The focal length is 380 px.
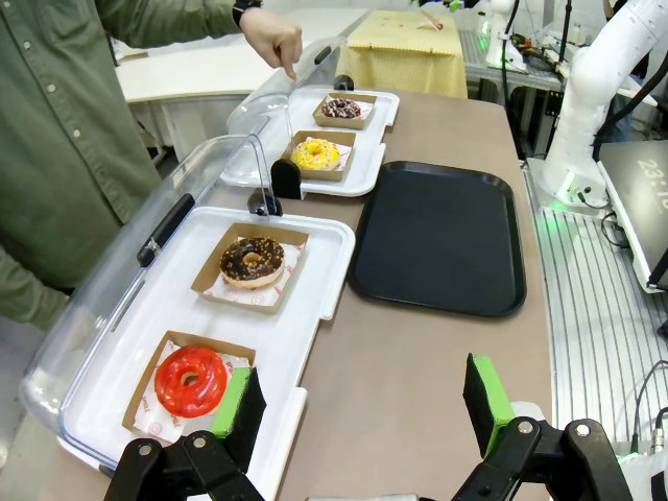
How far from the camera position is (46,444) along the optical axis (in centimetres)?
36.5

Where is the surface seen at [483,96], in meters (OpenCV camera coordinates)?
(0.804, -0.982, 1.875)

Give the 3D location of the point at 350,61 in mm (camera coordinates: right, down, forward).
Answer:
(29, -694, 1121)

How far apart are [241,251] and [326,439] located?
29.7 centimetres

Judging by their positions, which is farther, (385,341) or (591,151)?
(591,151)

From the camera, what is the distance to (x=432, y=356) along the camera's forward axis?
451mm

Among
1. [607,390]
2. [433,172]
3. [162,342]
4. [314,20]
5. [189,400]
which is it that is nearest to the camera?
[189,400]

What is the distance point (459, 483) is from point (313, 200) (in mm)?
509

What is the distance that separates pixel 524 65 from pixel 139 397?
5.406 feet

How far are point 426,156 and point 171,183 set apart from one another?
1.779 feet

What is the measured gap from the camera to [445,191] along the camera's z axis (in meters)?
0.671

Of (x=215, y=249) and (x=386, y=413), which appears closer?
(x=386, y=413)

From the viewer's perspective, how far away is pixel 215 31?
485 millimetres

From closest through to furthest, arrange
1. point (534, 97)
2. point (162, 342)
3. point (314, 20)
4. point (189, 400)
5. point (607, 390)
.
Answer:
point (189, 400), point (162, 342), point (607, 390), point (314, 20), point (534, 97)

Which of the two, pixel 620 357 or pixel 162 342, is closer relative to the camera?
pixel 162 342

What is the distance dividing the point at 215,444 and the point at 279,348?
37.7cm

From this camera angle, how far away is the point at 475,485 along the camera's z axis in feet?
0.251

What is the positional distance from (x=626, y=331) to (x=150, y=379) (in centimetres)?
81.3

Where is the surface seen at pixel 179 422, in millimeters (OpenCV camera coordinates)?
(-190, 177, 389)

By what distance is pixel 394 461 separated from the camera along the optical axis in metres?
0.366

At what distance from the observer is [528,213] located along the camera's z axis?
622 mm

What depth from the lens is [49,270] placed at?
45.3 centimetres

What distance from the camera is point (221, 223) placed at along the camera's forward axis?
0.621m
